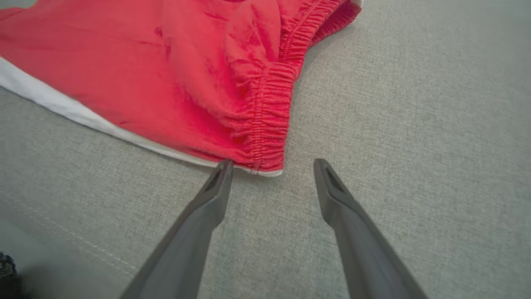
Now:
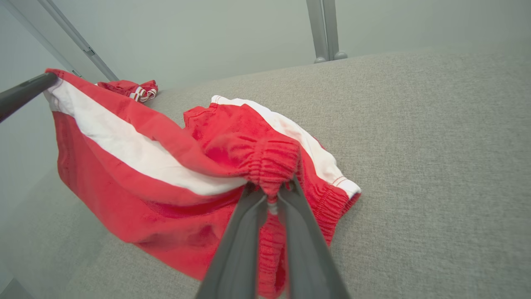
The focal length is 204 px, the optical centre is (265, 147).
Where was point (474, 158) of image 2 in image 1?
[430, 54]
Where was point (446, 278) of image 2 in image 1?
[383, 123]
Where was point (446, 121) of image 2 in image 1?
[415, 26]
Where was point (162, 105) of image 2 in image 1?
out of view
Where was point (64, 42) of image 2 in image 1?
out of view
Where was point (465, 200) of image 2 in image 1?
[414, 78]
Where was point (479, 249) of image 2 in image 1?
[416, 110]
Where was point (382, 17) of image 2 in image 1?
out of view
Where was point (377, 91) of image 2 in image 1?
out of view
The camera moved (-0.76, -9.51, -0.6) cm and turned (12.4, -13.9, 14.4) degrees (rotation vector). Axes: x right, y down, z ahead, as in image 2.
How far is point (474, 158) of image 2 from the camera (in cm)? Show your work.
Same point in image 1: (430, 54)
Lens distortion: too large to triangulate
Depth by eye: about 16.2 cm
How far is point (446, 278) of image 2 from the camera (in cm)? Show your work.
Same point in image 1: (383, 123)
Lens distortion: too large to triangulate
Depth by eye: about 12.3 cm
